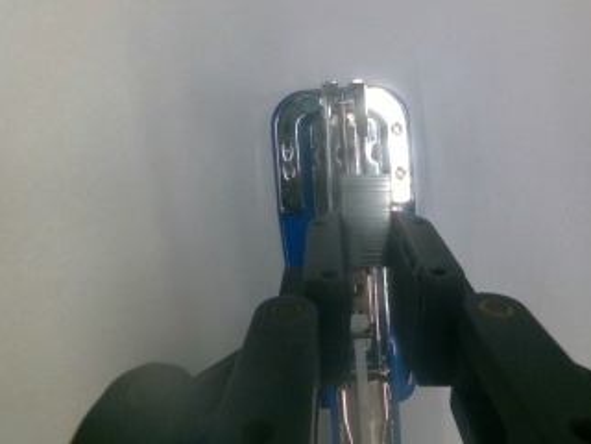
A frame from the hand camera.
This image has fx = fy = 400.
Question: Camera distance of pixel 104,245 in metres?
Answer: 0.182 metres

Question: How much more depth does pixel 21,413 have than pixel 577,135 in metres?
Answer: 0.025 metres

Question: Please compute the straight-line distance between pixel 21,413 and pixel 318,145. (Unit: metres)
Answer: 0.178 metres

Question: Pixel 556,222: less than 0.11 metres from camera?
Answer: no

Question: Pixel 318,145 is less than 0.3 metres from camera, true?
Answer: yes

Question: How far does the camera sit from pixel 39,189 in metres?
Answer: 0.183 metres

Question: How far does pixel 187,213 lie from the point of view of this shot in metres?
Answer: 0.179 metres

